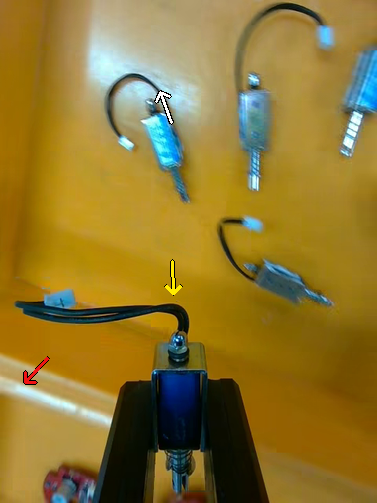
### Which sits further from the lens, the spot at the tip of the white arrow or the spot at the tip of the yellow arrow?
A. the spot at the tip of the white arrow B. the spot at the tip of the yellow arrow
B.

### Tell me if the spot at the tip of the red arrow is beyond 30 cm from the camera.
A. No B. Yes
A.

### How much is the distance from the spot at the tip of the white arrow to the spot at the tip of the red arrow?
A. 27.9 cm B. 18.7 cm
B.

